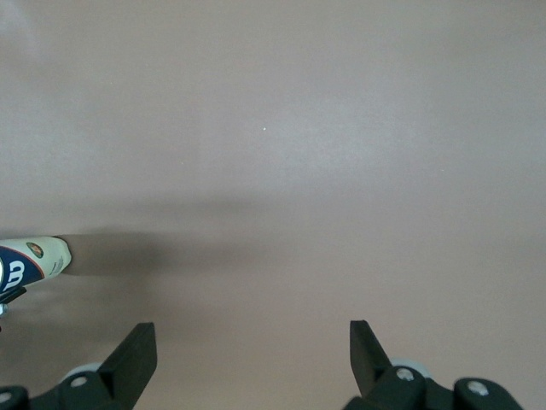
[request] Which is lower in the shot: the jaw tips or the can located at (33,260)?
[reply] In the shot, the jaw tips appear lower than the can located at (33,260).
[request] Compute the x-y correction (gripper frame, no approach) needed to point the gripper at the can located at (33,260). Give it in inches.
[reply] The in-plane displacement from the gripper axis to the can located at (33,260) amounts to 12.9 in left and 2.0 in down.
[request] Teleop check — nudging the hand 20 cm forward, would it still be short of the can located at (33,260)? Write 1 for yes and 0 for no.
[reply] 1
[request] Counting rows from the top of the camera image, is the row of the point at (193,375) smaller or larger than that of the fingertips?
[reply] The row number is larger for the point at (193,375).
